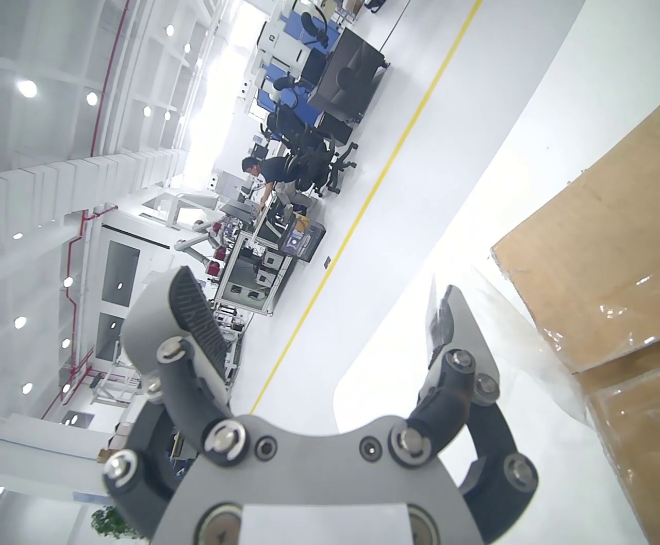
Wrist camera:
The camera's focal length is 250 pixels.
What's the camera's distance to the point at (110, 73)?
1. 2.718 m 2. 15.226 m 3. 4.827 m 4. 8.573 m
3
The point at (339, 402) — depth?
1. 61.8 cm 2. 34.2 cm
1
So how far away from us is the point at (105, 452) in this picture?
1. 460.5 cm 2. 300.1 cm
1
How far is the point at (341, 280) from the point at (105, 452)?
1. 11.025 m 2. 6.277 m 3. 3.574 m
2
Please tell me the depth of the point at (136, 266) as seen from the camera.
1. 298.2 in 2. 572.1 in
1
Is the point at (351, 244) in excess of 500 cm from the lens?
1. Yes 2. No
2
